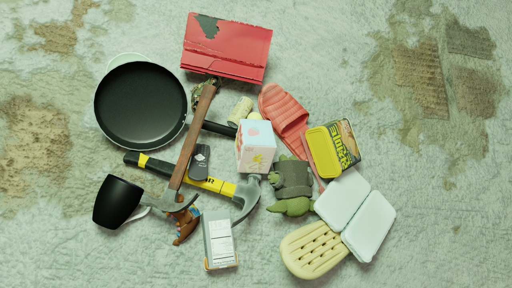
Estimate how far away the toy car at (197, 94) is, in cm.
92.5
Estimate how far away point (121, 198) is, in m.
0.748
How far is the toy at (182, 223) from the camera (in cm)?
82.5
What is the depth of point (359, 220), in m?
0.889
